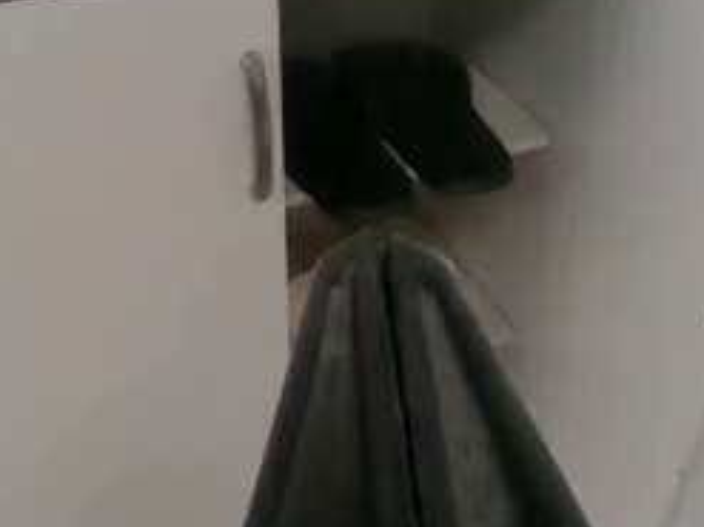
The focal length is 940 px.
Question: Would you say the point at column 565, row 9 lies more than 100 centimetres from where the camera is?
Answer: No

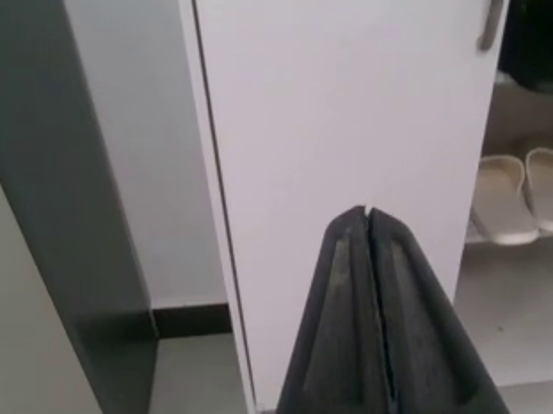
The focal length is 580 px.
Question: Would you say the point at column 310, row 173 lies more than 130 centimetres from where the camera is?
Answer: No

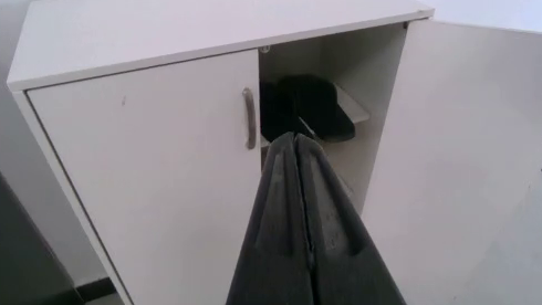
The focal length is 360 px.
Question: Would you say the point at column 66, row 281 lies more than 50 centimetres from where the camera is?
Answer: Yes

